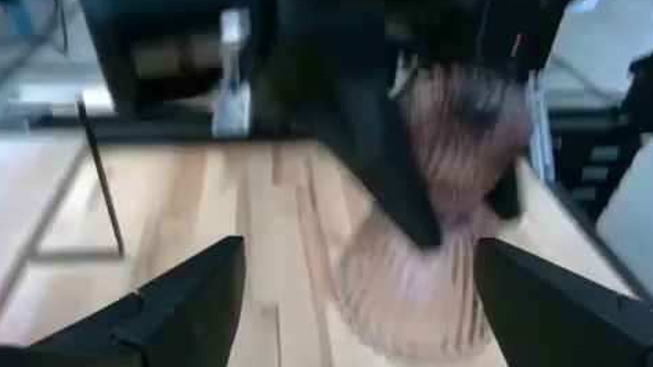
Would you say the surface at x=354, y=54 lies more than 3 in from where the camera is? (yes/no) Yes.
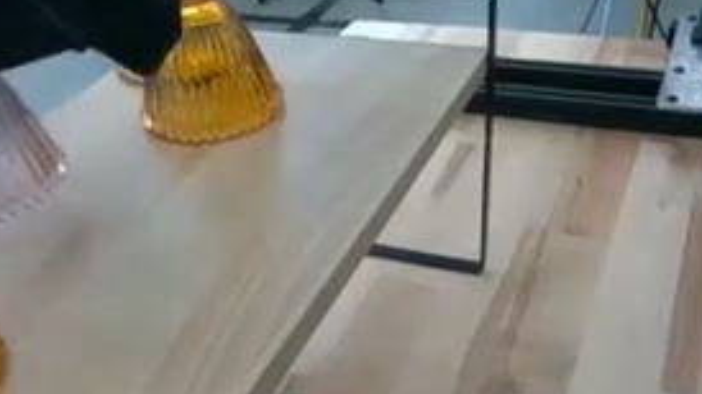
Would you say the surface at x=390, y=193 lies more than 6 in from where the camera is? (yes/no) Yes.
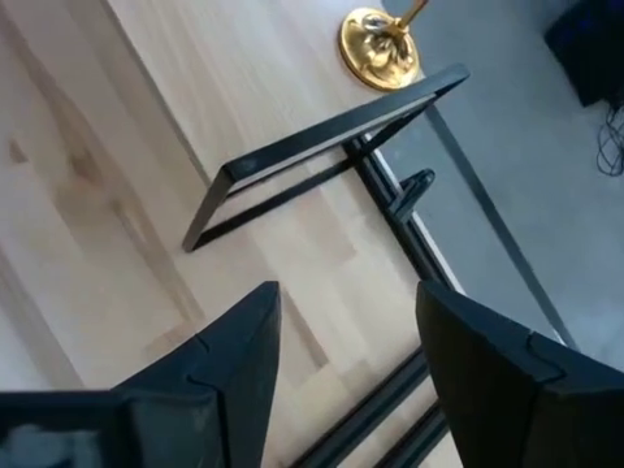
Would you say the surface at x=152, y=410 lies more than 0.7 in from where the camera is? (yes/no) Yes.
